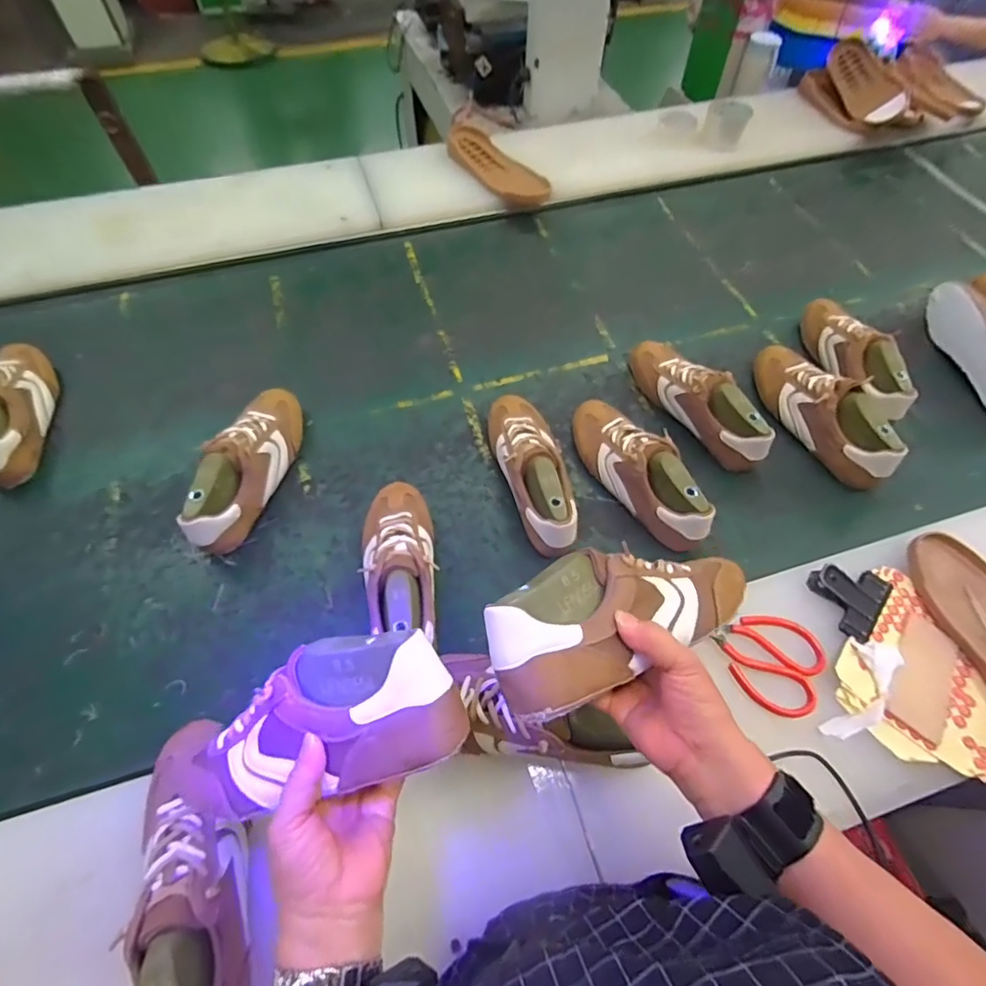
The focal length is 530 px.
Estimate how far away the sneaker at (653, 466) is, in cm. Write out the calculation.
Edges: (580, 404), (709, 535)
Physical span across the view ≈ 25.4 cm
Span in pixels = √((709 − 580)² + (535 − 404)²) = 184 px
Depth = focal length × physical span ÷ span in pixels = 530 × 25.4 ÷ 184 = 73.2 cm
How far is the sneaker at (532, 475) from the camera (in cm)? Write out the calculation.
Edges: (502, 396), (568, 551)
Physical span across the view ≈ 23.0 cm
Span in pixels = √((568 − 502)² + (551 − 396)²) = 168 px
Depth = focal length × physical span ÷ span in pixels = 530 × 23.0 ÷ 168 = 72.6 cm
